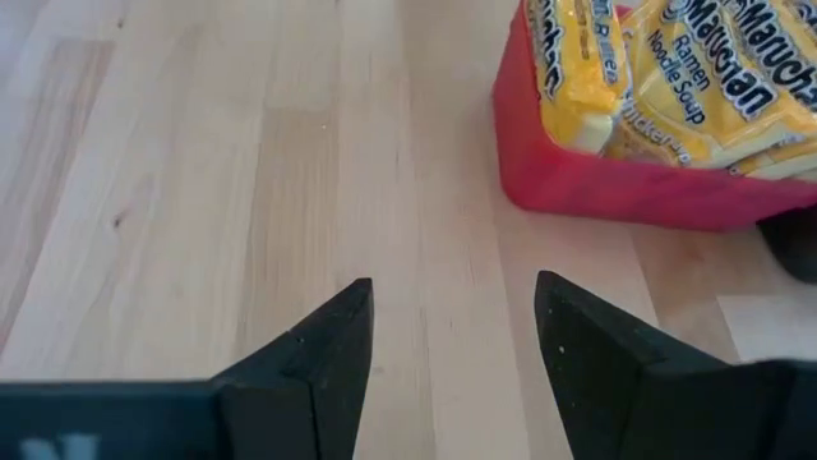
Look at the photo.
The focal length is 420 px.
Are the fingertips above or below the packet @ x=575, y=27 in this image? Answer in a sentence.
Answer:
In the image, the fingertips are below the packet @ x=575, y=27.
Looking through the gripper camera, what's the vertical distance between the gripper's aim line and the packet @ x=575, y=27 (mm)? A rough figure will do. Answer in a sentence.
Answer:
I'd say 75 millimetres up.
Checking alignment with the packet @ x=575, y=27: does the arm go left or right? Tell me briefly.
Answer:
Right, as far as I can tell.
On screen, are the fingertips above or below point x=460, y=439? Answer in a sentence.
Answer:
The fingertips appear above point x=460, y=439 in the image.
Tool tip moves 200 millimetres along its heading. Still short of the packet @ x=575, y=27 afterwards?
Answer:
no
